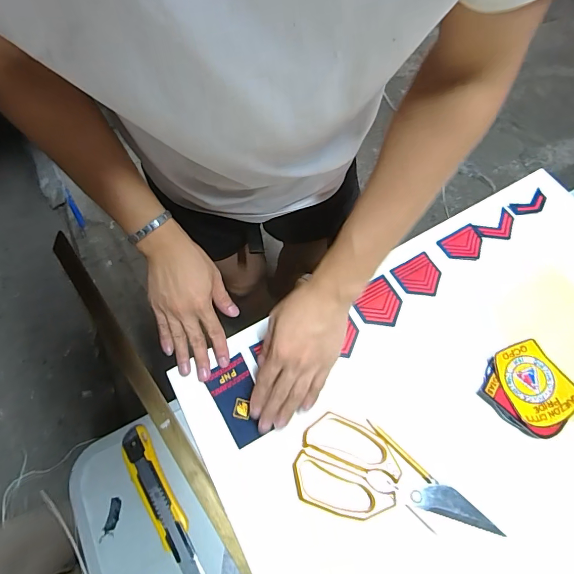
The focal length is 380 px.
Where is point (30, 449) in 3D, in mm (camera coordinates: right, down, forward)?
(-760, 475, 1135)

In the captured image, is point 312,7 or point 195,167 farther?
point 195,167

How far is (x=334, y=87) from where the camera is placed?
10.45 inches

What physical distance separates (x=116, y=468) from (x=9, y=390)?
3.289 feet

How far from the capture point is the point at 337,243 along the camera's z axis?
39.0 cm

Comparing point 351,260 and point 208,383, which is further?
point 208,383

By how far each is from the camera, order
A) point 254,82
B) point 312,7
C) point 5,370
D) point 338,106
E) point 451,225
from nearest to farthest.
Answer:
point 312,7
point 254,82
point 338,106
point 451,225
point 5,370

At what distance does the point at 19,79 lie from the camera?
0.33 metres

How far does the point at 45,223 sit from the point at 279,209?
4.283 ft

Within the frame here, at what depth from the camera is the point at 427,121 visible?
324 mm

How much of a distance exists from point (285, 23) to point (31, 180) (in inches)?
63.61

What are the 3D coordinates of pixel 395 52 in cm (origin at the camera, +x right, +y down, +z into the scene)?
(7.2, -15.5, 24.4)

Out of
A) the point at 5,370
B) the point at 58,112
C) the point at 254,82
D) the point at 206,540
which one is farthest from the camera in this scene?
the point at 5,370

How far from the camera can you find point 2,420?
1163 mm

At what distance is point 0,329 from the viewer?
126.3cm

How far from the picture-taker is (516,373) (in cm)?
50.7

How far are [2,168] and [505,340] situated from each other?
1700 millimetres

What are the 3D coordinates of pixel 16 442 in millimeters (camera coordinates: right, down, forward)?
(-805, 458, 1141)

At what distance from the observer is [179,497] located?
445 mm

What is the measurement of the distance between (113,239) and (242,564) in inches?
47.47

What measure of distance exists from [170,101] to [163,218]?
191mm

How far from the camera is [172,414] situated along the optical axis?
486 mm

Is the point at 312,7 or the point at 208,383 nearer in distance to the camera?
the point at 312,7
